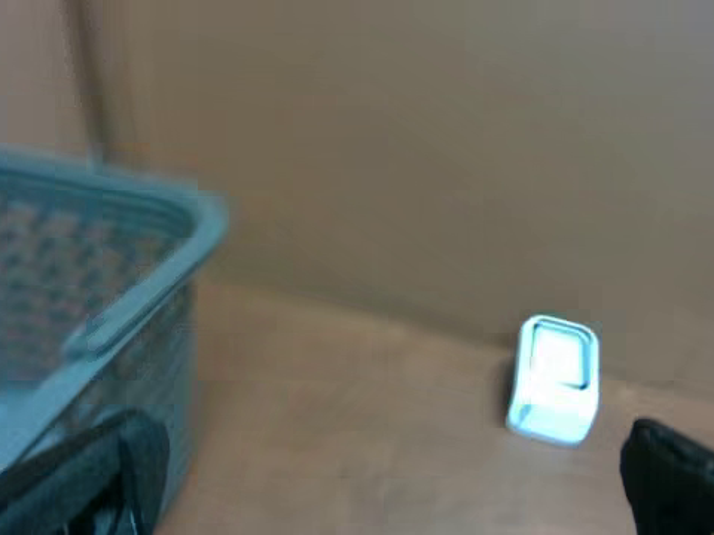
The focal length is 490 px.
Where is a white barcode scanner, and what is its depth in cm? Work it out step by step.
Position in the image: (554, 381)
Opposite edges: (548, 441), (565, 319)
Span in the image = sqrt((565 - 548)**2 + (441 - 319)**2) = 123 px
Real span ~ 14.7 cm
Depth = focal length * real span / span in the image = 490 * 14.7 / 123 = 58.6 cm
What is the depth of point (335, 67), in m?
0.564
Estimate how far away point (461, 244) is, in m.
0.640
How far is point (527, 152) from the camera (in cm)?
55.9
